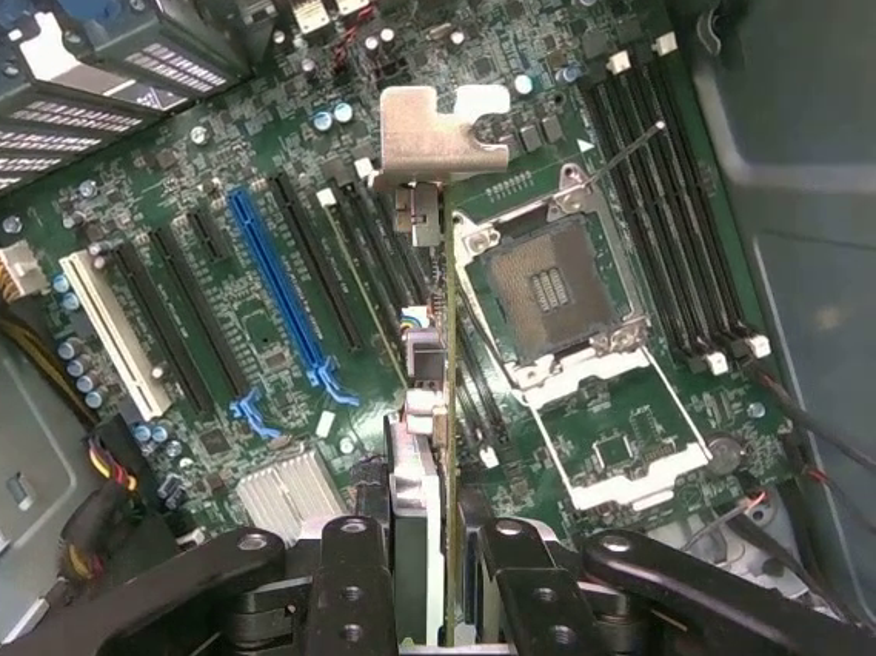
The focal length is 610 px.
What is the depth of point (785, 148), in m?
0.232
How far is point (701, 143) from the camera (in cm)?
27.4
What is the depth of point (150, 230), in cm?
28.6
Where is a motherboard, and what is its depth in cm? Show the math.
Location: (245, 301)
Edges: (142, 451), (712, 155)
Span in the image = sqrt((712 - 142)^2 + (451 - 155)^2) = 642 px
Physical span ≈ 30.6 cm
Distance from the camera = focal length * physical span / span in the image = 610 * 30.6 / 642 = 29.1 cm
